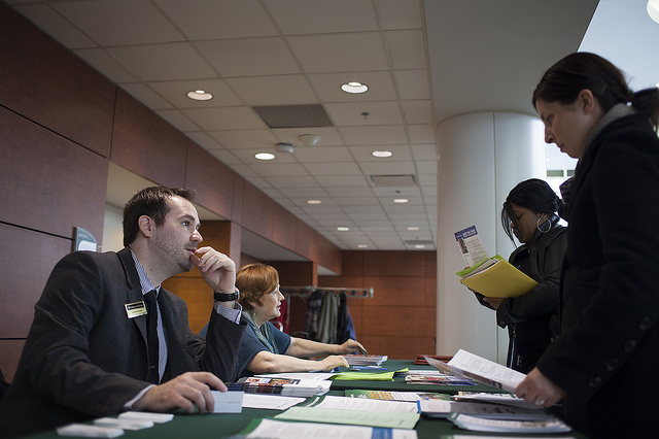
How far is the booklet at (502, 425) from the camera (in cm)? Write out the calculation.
Endpoints: (451, 421), (570, 428)
True size ≈ 24.1 cm
Size in the image = sqrt((570 - 451)^2 + (428 - 421)^2) = 119 px
Focal length ≈ 590 px
Distance from the camera = focal length * true size / size in the image = 590 * 24.1 / 119 = 119.5 cm
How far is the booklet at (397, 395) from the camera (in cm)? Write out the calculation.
Endpoints: (344, 394), (450, 397)
True size ≈ 31.9 cm
Size in the image = sqrt((450 - 344)^2 + (397 - 394)^2) = 106 px
Distance from the camera = focal length * true size / size in the image = 590 * 31.9 / 106 = 177.6 cm
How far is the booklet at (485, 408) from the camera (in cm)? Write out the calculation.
Endpoints: (419, 411), (551, 415)
True size ≈ 30.8 cm
Size in the image = sqrt((551 - 419)^2 + (415 - 411)^2) = 132 px
Distance from the camera = focal length * true size / size in the image = 590 * 30.8 / 132 = 137.7 cm
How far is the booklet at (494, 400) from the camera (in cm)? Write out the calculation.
Endpoints: (455, 396), (542, 408)
True size ≈ 23.9 cm
Size in the image = sqrt((542 - 455)^2 + (408 - 396)^2) = 88 px
Distance from the camera = focal length * true size / size in the image = 590 * 23.9 / 88 = 160.2 cm
